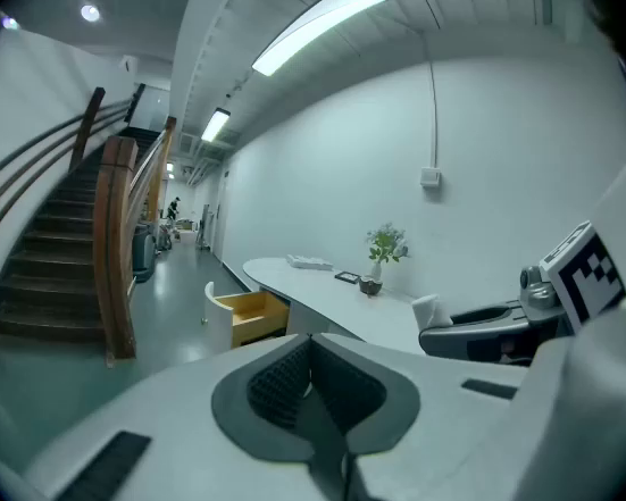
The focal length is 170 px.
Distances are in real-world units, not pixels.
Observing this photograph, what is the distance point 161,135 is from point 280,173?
5.686 feet

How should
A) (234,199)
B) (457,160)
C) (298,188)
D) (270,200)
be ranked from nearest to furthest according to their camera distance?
(457,160) → (298,188) → (270,200) → (234,199)

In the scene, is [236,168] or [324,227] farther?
[236,168]

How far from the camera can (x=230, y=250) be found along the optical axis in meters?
2.587

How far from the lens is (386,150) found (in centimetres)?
88.6

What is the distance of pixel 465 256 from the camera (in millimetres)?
610

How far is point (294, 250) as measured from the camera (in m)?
1.423

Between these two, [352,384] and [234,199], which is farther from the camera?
[234,199]

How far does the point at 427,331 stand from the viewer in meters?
0.138

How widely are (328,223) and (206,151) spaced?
4.008 metres

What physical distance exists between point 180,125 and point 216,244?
92.33 inches

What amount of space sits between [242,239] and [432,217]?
2.151 metres

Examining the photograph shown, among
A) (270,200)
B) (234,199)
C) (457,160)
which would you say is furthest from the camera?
(234,199)

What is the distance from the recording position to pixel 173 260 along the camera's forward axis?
8.171 feet

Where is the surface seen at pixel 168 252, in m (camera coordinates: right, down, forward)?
(-2.890, 0.040, 2.827)

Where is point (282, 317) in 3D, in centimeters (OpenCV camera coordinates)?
(-12.6, 27.8, 67.6)

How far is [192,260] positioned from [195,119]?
2.576 metres

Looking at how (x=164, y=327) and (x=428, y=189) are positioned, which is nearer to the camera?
(x=428, y=189)

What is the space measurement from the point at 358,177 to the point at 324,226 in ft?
1.315

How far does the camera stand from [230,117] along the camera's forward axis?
7.465 ft

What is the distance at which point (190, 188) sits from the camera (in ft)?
13.076

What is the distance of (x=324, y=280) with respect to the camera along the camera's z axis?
0.800 metres

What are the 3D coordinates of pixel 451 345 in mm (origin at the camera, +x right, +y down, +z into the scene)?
(119, 81, 114)
